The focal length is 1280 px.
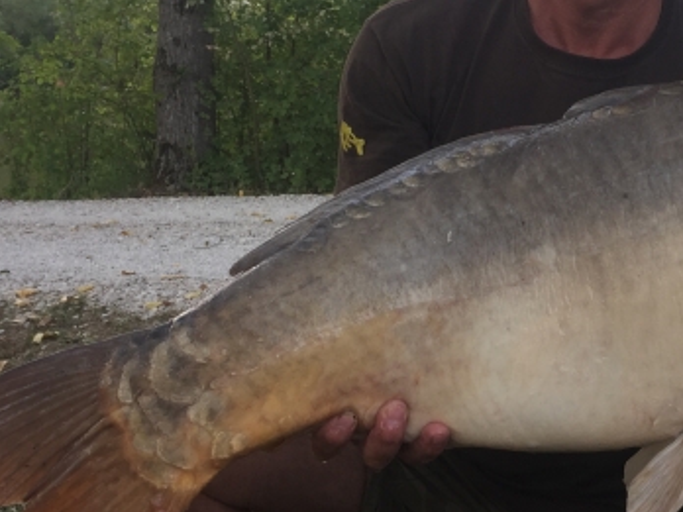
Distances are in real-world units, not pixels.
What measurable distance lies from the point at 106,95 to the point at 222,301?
376 inches

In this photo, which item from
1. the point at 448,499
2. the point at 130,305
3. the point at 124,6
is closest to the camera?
the point at 448,499

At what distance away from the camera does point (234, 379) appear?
5.22 ft

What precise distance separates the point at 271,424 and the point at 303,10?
8591mm

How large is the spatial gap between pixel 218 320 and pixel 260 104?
340 inches

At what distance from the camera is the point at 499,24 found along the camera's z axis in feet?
7.31

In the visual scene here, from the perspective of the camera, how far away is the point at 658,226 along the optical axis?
5.12ft

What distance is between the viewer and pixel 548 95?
7.04ft

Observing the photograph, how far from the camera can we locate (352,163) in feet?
7.55

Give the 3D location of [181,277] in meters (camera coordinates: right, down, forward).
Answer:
(-0.72, 0.09, 6.03)

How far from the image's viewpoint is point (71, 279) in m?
6.20

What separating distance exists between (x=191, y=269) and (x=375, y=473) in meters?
4.23

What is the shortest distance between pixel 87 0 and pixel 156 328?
9751mm

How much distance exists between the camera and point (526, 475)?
2.13m

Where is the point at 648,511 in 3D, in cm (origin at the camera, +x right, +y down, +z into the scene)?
(39, 33, 162)

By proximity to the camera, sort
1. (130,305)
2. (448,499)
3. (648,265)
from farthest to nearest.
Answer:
(130,305), (448,499), (648,265)

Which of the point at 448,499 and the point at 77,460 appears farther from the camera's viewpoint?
the point at 448,499

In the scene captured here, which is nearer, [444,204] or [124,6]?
[444,204]

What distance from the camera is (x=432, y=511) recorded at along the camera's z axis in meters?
2.13

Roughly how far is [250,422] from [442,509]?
24.7 inches

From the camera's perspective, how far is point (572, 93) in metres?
2.14

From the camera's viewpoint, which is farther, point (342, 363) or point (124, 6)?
point (124, 6)

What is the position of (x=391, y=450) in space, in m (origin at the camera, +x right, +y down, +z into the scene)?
(0.06, 0.25, 1.65)
